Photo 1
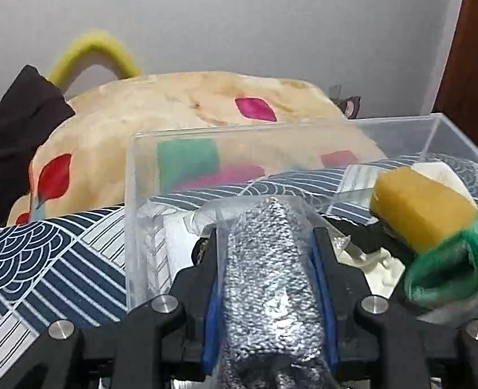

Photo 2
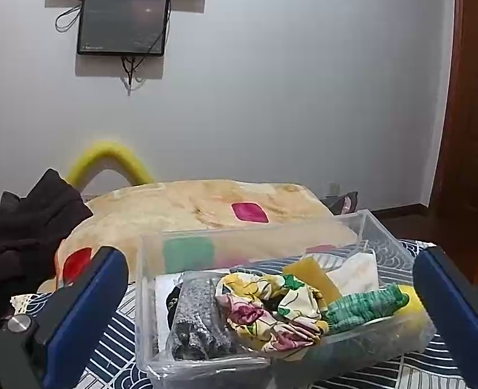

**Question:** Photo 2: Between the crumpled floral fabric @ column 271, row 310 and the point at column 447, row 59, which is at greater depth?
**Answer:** The point at column 447, row 59

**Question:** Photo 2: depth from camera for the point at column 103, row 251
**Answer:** About 114 millimeters

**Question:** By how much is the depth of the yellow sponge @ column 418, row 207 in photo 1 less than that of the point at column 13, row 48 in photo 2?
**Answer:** 1051 millimeters

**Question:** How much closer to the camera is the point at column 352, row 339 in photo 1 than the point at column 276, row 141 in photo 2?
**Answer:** 1740 millimeters

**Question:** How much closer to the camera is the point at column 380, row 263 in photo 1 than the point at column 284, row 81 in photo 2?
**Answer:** 1504 millimeters

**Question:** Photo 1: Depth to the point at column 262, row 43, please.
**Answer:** About 1544 millimeters

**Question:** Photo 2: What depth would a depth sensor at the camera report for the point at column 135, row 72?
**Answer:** About 1460 millimeters

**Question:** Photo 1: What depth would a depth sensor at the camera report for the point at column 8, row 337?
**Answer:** About 172 millimeters

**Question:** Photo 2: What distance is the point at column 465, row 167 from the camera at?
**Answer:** About 1935 millimeters

